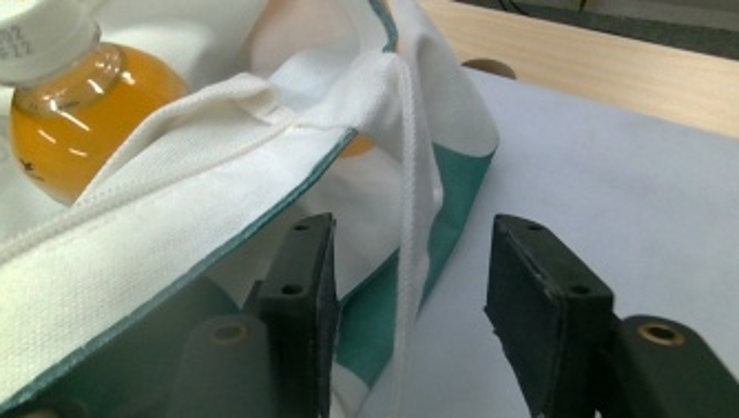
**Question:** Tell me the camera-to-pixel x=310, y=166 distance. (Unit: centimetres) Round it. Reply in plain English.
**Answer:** Pixel x=310, y=166 has a depth from the camera of 11 centimetres.

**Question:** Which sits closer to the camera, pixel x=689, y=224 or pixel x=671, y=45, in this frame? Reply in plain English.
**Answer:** Of the two, pixel x=689, y=224 and pixel x=671, y=45, the one nearest the camera is pixel x=689, y=224.

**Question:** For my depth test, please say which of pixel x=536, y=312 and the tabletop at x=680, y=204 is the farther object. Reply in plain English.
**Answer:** Between pixel x=536, y=312 and the tabletop at x=680, y=204, the one lying at greater depth is the tabletop at x=680, y=204.

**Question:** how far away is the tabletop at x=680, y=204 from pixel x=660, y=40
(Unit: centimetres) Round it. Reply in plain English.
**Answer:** The segment joining pixel x=660, y=40 and the tabletop at x=680, y=204 has a length of 125 centimetres.

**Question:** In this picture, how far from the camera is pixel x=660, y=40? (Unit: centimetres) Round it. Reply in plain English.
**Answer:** The depth of pixel x=660, y=40 is 126 centimetres.

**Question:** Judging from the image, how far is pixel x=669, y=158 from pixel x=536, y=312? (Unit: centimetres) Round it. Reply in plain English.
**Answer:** The actual distance between pixel x=669, y=158 and pixel x=536, y=312 is close to 24 centimetres.

